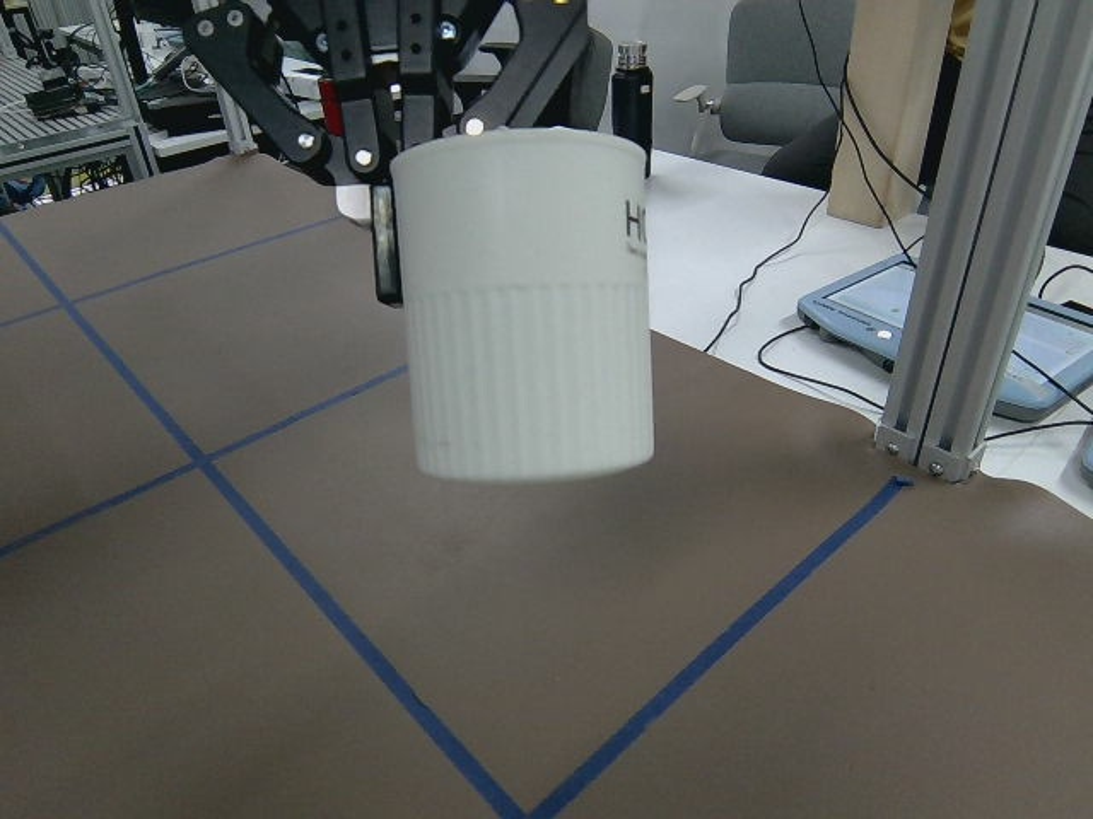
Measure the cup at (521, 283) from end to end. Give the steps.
Real size ≈ 10.5 cm
Opposite edges: (517, 129), (528, 479)
Size in the image = √((528 - 517)² + (479 - 129)²) = 350 px
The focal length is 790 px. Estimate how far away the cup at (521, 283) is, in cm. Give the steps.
Distance = focal length × real size / size in the image = 790 × 10.5 / 350 = 23.7 cm
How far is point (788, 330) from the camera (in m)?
0.959
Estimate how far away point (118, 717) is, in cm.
43.7
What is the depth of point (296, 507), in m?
0.577
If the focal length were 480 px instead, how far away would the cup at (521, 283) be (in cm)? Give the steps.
Distance = focal length × real size / size in the image = 480 × 10.5 / 350 = 14.4 cm
